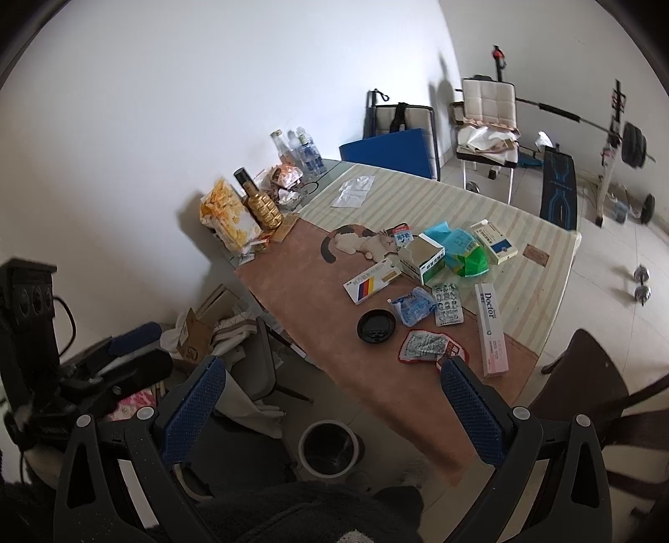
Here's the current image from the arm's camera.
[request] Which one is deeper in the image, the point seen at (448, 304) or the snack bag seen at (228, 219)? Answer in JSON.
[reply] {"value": "snack bag"}
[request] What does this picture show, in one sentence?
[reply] It shows a wide-angle view of a room with a cluttered table, seen from behind a gripper with blue pads, with chairs and weightlifting gear nearby.
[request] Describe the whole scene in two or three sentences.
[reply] A table partly covered by a brown mat stands against a white wall, with small boxes, packets, a round black lid and some bottles on it. Chairs and a barbell on a stand are in the background on a pale tiled floor. Dark gripper jaws with blue ribbed pads reach in from the bottom of the view.
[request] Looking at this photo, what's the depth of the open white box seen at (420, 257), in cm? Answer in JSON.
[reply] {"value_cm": 57.0}
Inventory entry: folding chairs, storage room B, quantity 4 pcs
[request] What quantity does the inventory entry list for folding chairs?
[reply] 4 pcs
